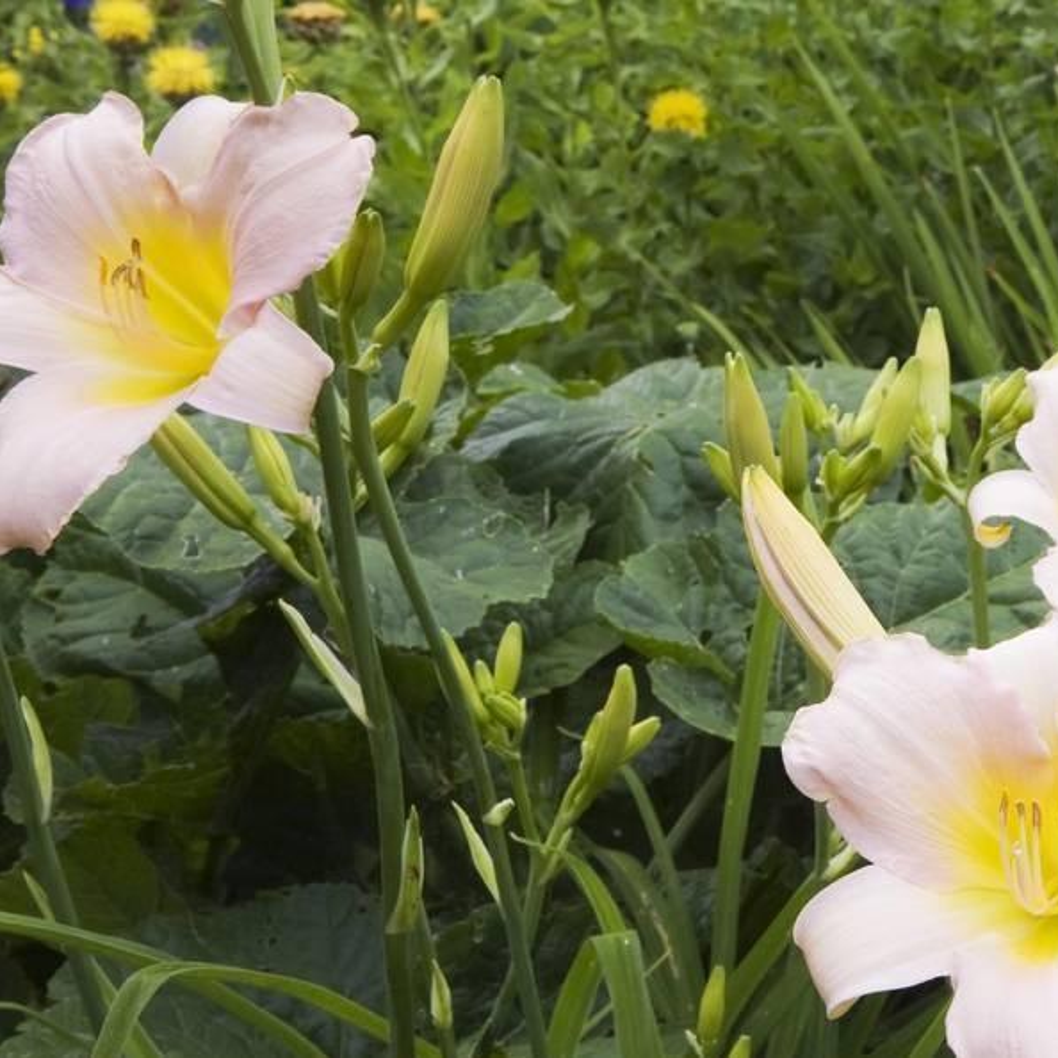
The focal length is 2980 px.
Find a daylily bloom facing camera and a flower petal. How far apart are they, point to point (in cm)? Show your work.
Daylily bloom facing camera: pixel (1042, 829), depth ~ 81.0 cm
Flower petal: pixel (916, 757), depth ~ 79.4 cm
Offset across the image ~ 4.1 cm
Depth offset = 81.0 - 79.4 = 1.6 cm
Straight-line distance = sqrt(offset across the image**2 + depth offset**2) = sqrt(4.1**2 + 1.6**2) = 4.4 cm
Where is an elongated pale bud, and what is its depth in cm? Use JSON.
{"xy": [455, 202], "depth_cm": 82.2}
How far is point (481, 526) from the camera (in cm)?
124.1
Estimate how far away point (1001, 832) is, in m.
0.806
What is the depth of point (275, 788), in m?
1.318
